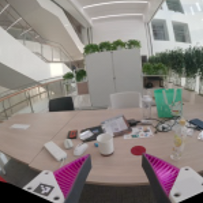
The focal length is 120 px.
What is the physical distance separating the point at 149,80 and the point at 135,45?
3.928 feet

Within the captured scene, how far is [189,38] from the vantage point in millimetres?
4959

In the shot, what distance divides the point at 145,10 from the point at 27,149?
30.515ft

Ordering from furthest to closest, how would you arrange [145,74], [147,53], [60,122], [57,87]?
[147,53]
[57,87]
[145,74]
[60,122]

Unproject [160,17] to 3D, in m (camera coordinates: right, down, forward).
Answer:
(3.745, -5.989, 5.870)

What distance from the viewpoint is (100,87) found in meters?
3.459

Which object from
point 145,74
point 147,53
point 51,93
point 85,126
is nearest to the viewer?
point 85,126

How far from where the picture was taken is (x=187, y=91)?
3.061m

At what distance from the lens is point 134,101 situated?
1424 mm

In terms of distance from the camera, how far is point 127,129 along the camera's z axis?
839 millimetres

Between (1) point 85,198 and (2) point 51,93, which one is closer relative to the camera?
(1) point 85,198

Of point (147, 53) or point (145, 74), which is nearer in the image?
point (145, 74)

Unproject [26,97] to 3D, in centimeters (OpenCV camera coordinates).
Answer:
(-274.6, -19.8, 369.9)

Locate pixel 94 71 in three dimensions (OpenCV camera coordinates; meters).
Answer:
(-0.208, -0.862, 3.358)

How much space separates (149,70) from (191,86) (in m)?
1.794

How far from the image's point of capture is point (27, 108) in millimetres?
3713

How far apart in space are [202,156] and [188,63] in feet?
12.740

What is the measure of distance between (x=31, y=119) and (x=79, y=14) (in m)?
7.168

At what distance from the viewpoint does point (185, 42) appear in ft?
18.327

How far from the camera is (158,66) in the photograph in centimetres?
306.7

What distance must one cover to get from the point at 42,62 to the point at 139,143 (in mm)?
5244

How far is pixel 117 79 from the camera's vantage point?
3310mm

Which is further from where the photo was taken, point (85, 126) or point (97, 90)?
point (97, 90)
